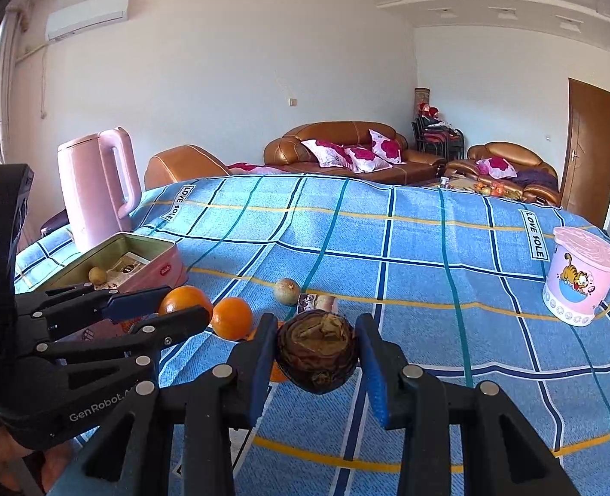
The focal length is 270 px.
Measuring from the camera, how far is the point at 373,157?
2497 millimetres

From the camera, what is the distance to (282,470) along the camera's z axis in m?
0.113

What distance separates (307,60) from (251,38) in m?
0.717

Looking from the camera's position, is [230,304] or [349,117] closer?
[230,304]

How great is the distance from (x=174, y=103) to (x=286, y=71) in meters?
1.216

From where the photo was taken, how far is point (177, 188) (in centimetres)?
50.1

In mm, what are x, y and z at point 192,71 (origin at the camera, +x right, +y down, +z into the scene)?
(-1019, -1574, 1808)

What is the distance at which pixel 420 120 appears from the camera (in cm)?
332.8

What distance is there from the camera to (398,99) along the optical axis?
134.37 inches

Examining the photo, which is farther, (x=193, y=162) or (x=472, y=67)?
(x=472, y=67)

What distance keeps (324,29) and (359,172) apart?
6.252ft

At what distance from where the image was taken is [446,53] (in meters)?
2.900

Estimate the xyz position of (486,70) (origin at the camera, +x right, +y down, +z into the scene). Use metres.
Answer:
(2.653, -2.666, 2.536)

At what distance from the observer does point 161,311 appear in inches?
6.35

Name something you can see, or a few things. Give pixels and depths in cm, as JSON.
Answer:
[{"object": "dark brown wrinkled fruit", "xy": [318, 354], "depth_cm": 9.7}]

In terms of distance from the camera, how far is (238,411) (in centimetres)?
6.1

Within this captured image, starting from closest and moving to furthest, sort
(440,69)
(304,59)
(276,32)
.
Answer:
(276,32) → (304,59) → (440,69)

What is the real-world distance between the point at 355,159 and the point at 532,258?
2305 mm
